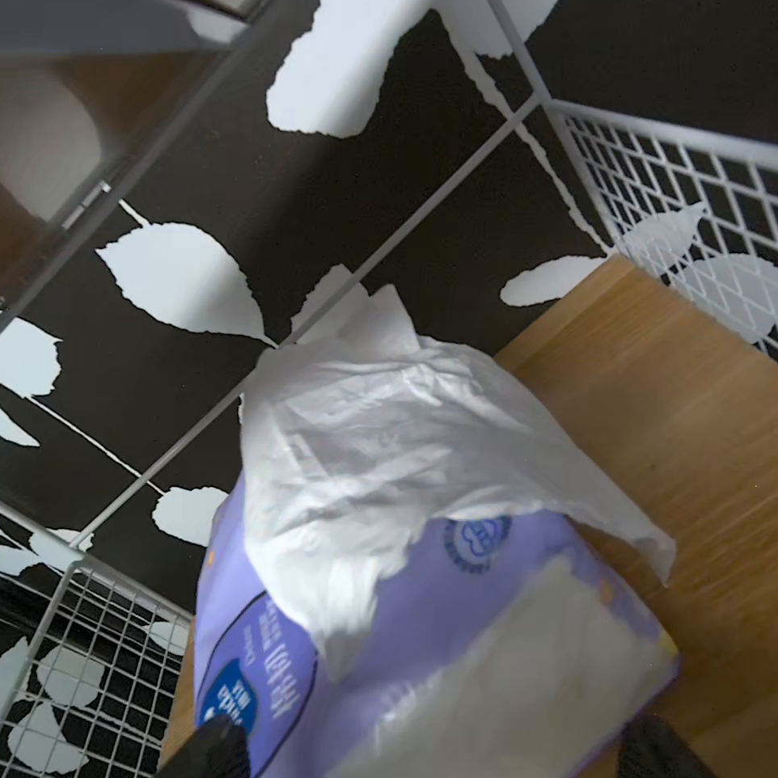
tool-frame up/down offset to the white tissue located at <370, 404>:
up: 1.2 in
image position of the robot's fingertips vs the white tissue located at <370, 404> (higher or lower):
lower
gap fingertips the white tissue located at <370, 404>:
2.8 in
